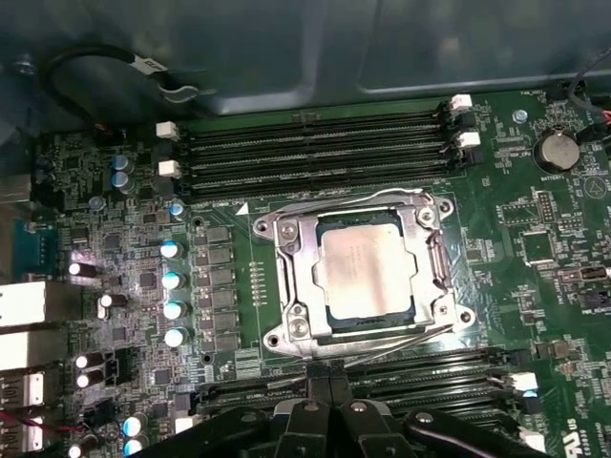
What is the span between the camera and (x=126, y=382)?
0.572 feet

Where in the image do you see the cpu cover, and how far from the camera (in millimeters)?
(298, 277), 181 millimeters

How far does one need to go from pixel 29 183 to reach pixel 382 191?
0.534ft

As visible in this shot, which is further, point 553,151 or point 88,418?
point 553,151

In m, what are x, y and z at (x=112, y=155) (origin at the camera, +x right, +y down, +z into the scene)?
(-0.100, -0.041, 0.196)

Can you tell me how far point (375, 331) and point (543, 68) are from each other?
0.531 feet

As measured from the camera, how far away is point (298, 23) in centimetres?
14.7

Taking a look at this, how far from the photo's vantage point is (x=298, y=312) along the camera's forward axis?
18.0 cm

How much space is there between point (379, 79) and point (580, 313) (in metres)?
0.155

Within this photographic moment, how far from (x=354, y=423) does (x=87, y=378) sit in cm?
12.4

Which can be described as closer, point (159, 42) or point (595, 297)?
point (159, 42)

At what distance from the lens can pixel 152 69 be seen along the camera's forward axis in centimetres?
16.2

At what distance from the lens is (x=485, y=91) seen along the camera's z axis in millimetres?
210

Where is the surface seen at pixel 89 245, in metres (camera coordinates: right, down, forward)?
(-0.106, 0.006, 0.186)

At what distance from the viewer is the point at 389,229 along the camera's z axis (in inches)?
7.25

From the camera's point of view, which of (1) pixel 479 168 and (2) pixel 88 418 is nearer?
(2) pixel 88 418

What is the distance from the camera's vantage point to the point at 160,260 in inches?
7.31

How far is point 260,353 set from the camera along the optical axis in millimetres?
179
